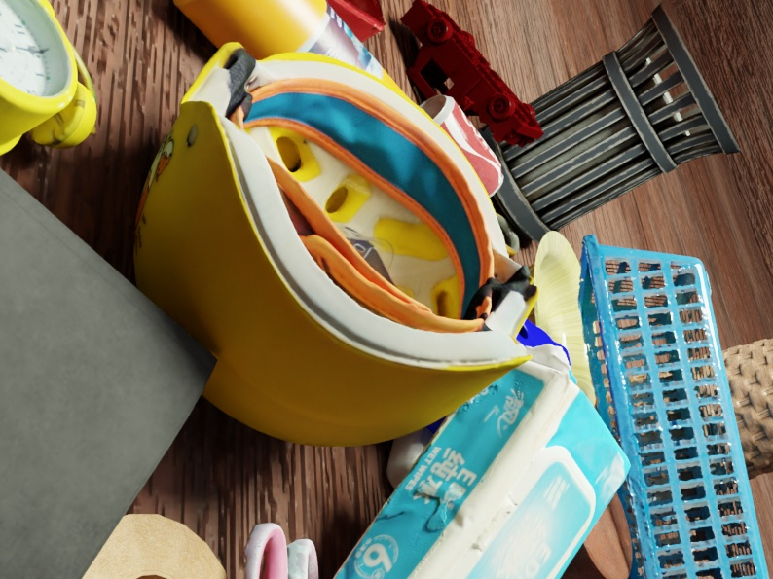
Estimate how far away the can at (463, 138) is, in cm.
82.1
